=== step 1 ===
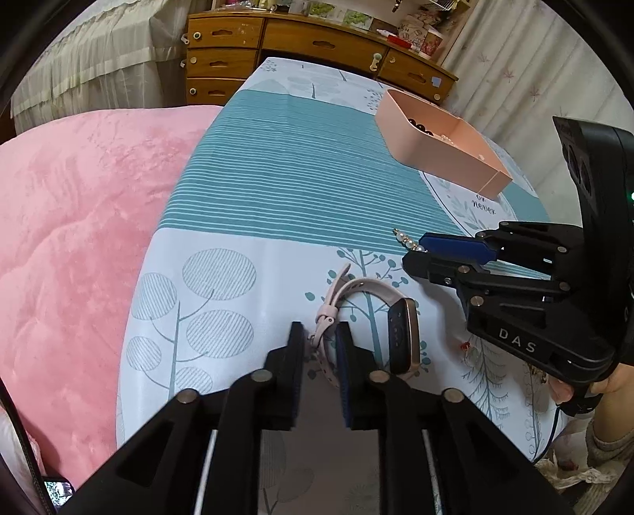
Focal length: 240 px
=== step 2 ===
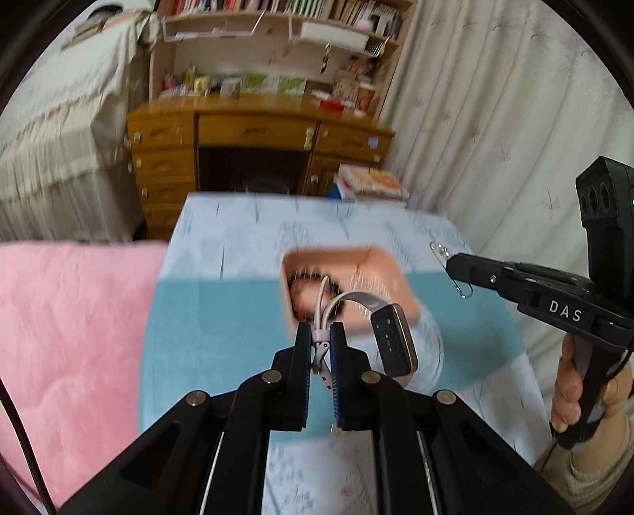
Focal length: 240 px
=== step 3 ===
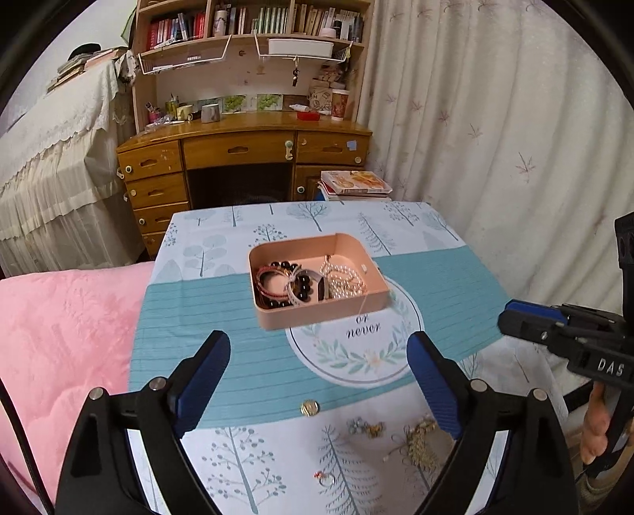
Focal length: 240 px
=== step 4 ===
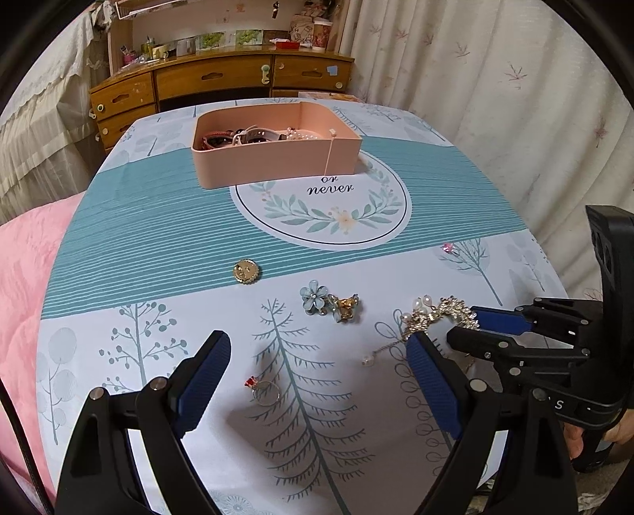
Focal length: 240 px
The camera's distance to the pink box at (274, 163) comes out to 22.8 centimetres.
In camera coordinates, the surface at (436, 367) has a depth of 8.1 centimetres.
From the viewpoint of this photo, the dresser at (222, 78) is 70.3 centimetres away.
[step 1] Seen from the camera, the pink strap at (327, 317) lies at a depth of 13.3 centimetres.
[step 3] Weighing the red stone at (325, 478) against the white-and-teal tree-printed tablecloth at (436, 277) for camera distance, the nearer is the red stone.
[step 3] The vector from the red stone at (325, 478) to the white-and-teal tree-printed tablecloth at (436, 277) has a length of 37.3 centimetres.
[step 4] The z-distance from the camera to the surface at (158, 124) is 31.7 centimetres.
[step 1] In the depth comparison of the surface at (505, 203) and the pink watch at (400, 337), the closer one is the pink watch at (400, 337).
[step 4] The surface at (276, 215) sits 21.6 centimetres from the camera.
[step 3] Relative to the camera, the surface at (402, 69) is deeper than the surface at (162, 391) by 62.5 centimetres.
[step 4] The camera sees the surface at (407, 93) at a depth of 62.2 centimetres.
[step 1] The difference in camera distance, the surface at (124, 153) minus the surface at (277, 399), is 23.1 centimetres.
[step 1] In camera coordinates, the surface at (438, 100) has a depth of 81.3 centimetres.
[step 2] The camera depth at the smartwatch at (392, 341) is 12.9 centimetres.
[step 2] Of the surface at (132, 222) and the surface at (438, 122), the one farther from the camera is the surface at (132, 222).
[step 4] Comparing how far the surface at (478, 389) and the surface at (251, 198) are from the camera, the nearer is the surface at (478, 389).
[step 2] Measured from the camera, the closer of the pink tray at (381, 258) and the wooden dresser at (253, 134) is the pink tray.
